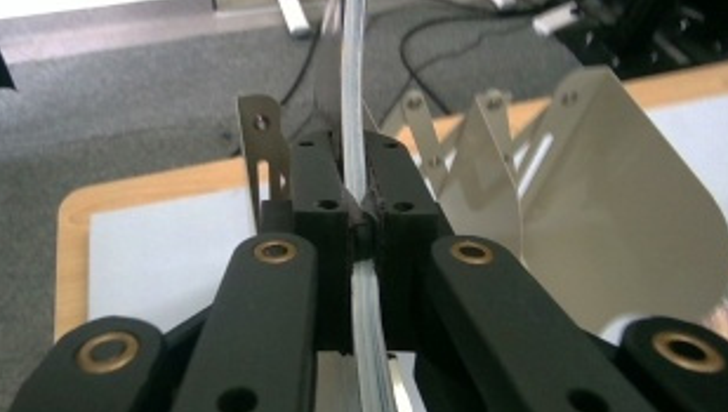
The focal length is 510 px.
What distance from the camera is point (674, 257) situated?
0.274 metres

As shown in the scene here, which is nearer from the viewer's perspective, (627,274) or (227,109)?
(627,274)

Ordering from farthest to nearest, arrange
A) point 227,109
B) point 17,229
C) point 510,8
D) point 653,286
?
point 510,8
point 227,109
point 17,229
point 653,286

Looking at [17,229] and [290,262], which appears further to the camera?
[17,229]

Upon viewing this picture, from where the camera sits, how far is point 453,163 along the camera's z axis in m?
0.351

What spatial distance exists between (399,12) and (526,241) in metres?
1.573

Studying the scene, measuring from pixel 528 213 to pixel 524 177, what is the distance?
0.095 feet

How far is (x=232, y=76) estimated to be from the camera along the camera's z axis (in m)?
1.514

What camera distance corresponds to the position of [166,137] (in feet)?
4.386

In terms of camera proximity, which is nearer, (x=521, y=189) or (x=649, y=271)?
(x=649, y=271)

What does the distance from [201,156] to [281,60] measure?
1.520ft

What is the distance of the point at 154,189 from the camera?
1.447 feet

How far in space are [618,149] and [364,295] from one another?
0.876 ft

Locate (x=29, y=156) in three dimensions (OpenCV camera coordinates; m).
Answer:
(-0.878, -0.128, 1.249)

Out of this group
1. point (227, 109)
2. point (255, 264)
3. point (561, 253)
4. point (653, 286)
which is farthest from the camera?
point (227, 109)

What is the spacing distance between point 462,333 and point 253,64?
1597mm

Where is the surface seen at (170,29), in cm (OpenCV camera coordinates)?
(-64.5, -59.0, 162.1)

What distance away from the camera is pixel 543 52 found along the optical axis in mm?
1738

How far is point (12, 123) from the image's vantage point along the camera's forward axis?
1312 millimetres

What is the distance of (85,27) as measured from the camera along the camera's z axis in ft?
5.127

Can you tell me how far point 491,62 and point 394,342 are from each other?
67.47 inches

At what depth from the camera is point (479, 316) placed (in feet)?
0.216

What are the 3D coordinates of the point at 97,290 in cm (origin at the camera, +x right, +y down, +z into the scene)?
(-19.9, 6.4, 36.5)
